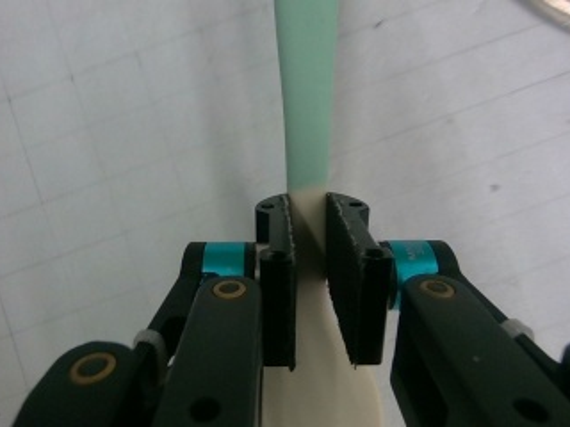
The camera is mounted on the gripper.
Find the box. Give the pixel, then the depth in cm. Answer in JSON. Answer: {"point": null, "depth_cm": null}
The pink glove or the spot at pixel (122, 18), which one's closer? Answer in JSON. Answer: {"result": null}
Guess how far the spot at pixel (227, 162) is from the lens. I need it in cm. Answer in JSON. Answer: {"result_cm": 13.4}
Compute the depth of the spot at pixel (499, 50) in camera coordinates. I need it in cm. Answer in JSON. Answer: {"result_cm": 13.7}
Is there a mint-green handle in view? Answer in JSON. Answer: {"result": true}
